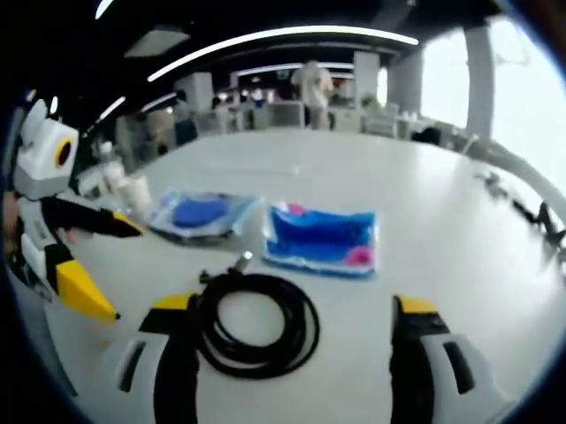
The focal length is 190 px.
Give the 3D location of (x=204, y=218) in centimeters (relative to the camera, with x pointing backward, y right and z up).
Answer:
(-26.2, -13.1, -0.6)

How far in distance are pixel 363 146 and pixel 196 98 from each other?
5254 mm

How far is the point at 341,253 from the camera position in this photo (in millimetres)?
209

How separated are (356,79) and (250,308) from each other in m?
5.606

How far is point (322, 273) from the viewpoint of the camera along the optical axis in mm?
196

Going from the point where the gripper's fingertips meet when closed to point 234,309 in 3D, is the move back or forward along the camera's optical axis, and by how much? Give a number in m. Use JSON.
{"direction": "forward", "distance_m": 0.033}

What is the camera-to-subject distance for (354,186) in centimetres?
35.8

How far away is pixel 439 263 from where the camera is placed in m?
0.183

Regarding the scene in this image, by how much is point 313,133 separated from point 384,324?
0.835 m

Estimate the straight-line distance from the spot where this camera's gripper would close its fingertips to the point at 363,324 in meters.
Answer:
0.071

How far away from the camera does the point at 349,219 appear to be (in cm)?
21.1

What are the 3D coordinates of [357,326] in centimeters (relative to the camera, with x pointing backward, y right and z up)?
(-14.1, 5.9, -10.1)

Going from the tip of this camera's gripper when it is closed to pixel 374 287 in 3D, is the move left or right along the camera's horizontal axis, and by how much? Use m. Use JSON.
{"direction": "right", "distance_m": 0.075}

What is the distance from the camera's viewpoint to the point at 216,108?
95.55 inches

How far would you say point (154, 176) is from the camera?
0.518m

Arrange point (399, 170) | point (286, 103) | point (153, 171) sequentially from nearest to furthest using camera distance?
point (399, 170), point (153, 171), point (286, 103)

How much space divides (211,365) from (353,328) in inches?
5.07

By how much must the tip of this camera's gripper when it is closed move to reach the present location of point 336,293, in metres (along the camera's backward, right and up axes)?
(-0.045, 0.033, -0.024)

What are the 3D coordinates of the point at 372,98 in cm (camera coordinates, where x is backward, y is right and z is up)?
(-258.7, 140.0, 202.2)

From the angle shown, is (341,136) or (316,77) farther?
(316,77)

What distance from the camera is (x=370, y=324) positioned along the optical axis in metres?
0.140

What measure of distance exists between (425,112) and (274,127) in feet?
10.330

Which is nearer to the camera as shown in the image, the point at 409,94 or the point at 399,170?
the point at 399,170

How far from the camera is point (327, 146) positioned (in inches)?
24.61

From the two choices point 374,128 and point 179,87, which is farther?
point 179,87

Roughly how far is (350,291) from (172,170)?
639 mm

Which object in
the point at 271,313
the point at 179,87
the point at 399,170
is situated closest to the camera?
the point at 271,313
